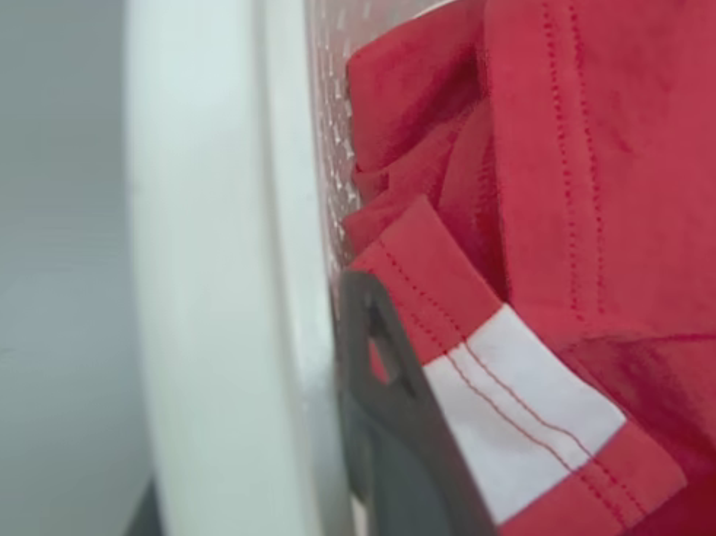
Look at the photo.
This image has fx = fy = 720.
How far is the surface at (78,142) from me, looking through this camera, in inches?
Around 14.5in.
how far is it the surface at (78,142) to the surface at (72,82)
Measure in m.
Roughly 0.034m.
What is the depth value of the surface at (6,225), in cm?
The camera is 33.0cm from the surface at (6,225).
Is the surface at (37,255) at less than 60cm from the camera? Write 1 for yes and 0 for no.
1
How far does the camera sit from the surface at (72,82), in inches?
Estimated at 14.7in.
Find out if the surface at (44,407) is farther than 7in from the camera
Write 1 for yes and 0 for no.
1
